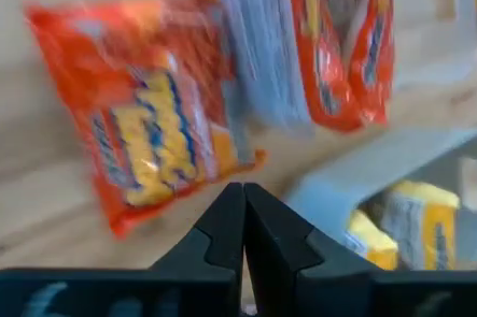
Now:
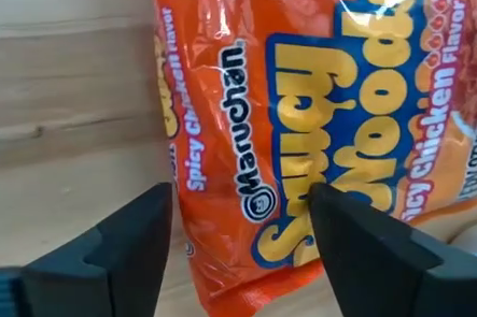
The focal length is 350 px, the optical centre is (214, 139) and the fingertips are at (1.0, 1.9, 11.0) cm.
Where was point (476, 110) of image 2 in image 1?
[224, 119]
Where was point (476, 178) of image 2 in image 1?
[245, 151]
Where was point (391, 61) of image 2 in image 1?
[168, 107]
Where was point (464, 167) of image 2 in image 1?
[232, 147]
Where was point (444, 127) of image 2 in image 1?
[209, 130]
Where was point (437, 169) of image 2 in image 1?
[216, 150]
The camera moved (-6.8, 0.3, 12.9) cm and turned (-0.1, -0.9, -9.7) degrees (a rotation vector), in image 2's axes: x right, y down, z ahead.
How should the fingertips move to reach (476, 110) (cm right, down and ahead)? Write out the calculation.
In image 1: (224, 119)
Lens distortion: small
Corrected for the turn = (224, 119) rotated by (0.1, 0.9, 9.7) degrees = (233, 121)
Disparity in x = 233 - 476 = -243 px
Pixels from centre = 233 - 214 = 19 px
Depth = (focal length * move right - pixels from centre * move ahead) / disparity = (350 * (-6.8) - 19 * 12.9) / (-243) = (-2380 - 245.1) / (-243) = -2625.1 / (-243) = 10.8 cm
Right of the camera = (x - centre x) * depth / focal length = (476 - 214) * 10.8 / 350 = 8.1 cm
Down from the camera = (y - centre y) * depth / focal length = (110 - 139) * 10.8 / 350 = -0.9 cm
From the fingertips = (right, down, depth) - fingertips = (8.1, -0.9, 10.8) - (1.0, 1.9, 11.0) = (7.1, -2.8, -0.2) cm
Would closing now pinch that exact spot? no
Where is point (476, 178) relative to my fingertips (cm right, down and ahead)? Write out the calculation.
In image 1: (245, 151)
Lens distortion: small
Corrected for the turn = (245, 151) rotated by (0.1, 0.9, 9.7) degrees = (248, 156)
Disparity in x = 248 - 476 = -228 px
Pixels from centre = 248 - 214 = 34 px
Depth = (focal length * move right - pixels from centre * move ahead) / disparity = (350 * (-6.8) - 34 * 12.9) / (-228) = (-2380 - 438.6) / (-228) = -2818.6 / (-228) = 12.4 cm
Right of the camera = (x - centre x) * depth / focal length = (476 - 214) * 12.4 / 350 = 9.3 cm
Down from the camera = (y - centre y) * depth / focal length = (178 - 139) * 12.4 / 350 = 1.4 cm
From the fingertips = (right, down, depth) - fingertips = (9.3, 1.4, 12.4) - (1.0, 1.9, 11.0) = (8.3, -0.5, 1.4) cm
Would closing now pinch that exact spot? no
